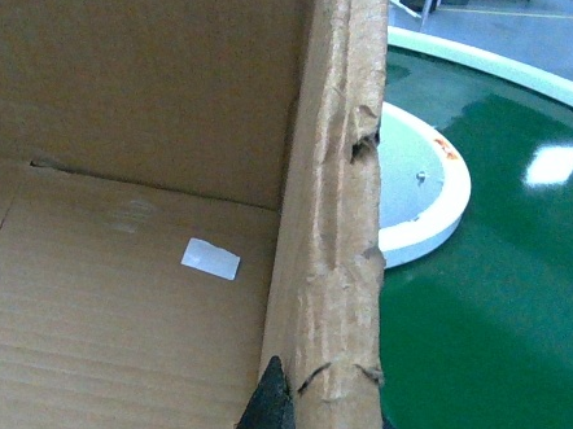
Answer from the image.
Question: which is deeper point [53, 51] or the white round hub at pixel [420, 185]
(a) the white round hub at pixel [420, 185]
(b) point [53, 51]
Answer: (a) the white round hub at pixel [420, 185]

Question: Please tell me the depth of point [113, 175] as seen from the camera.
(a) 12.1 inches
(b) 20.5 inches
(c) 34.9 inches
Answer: (a) 12.1 inches

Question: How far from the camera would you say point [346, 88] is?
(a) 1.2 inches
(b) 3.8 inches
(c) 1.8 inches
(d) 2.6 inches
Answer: (b) 3.8 inches

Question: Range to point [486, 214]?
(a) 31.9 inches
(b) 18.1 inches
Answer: (a) 31.9 inches

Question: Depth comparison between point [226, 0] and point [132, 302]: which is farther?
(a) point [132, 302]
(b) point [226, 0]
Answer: (a) point [132, 302]

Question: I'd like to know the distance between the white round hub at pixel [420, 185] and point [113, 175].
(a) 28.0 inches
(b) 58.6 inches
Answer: (a) 28.0 inches

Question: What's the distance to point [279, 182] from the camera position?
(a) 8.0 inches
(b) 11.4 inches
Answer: (b) 11.4 inches

